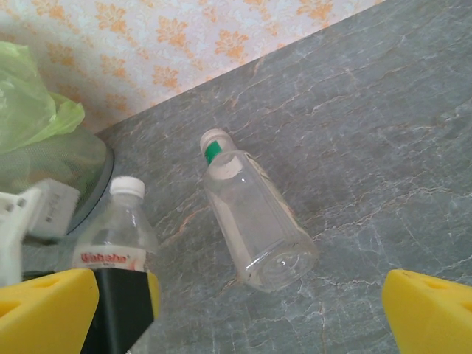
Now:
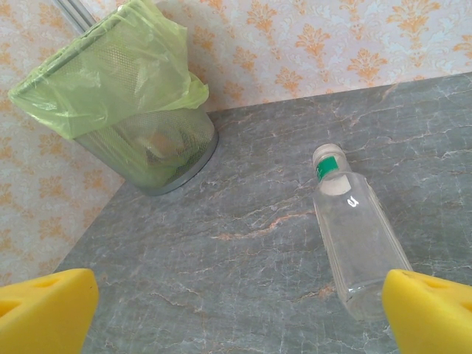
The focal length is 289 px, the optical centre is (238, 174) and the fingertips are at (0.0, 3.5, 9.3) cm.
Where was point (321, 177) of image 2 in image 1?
[209, 164]
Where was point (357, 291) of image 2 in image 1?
[254, 266]
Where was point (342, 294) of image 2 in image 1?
[243, 274]
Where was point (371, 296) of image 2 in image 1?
[270, 266]
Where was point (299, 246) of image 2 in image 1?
[210, 239]
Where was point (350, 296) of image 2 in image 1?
[249, 274]
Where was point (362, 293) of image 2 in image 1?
[258, 266]
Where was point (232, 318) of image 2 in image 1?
[163, 338]
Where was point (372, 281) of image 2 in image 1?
[265, 250]
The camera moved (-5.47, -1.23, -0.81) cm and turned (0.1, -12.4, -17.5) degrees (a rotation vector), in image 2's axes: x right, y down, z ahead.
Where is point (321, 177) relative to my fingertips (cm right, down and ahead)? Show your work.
Same point in image 1: (209, 164)
Lens distortion: small
With the camera's turn undone = (209, 164) rotated by (-0.1, 12.4, 17.5) degrees = (275, 166)
Shift in x = 275 - 321 = -46 px
Pixels from centre = 275 - 238 = 37 px
Depth = (focal length * move right - pixels from centre * move ahead) / shift = (289 * (-5.47) - 37 * (-0.81)) / (-46) = (-1580.83 - (-29.97)) / (-46) = -1550.86 / (-46) = 33.7 cm
Right of the camera = (x - centre x) * depth / focal length = (321 - 238) * 33.7 / 289 = 9.7 cm
Down from the camera = (y - centre y) * depth / focal length = (177 - 174) * 33.7 / 289 = 0.3 cm
Offset = (right, down, depth) - fingertips = (9.7, 0.3, 33.7) - (0.0, 3.5, 9.3) = (9.7, -3.2, 24.4) cm
Between the fingers? no
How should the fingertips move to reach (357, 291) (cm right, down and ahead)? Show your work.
Same point in image 1: (254, 266)
Lens distortion: small
With the camera's turn undone = (254, 266) rotated by (-0.1, 12.4, 17.5) degrees = (288, 279)
Shift in x = 288 - 357 = -69 px
Pixels from centre = 288 - 238 = 50 px
Depth = (focal length * move right - pixels from centre * move ahead) / shift = (289 * (-5.47) - 50 * (-0.81)) / (-69) = (-1580.83 - (-40.5)) / (-69) = -1540.33 / (-69) = 22.3 cm
Right of the camera = (x - centre x) * depth / focal length = (357 - 238) * 22.3 / 289 = 9.2 cm
Down from the camera = (y - centre y) * depth / focal length = (291 - 174) * 22.3 / 289 = 9.0 cm
Offset = (right, down, depth) - fingertips = (9.2, 9.0, 22.3) - (0.0, 3.5, 9.3) = (9.2, 5.5, 13.0) cm
Between the fingers? no
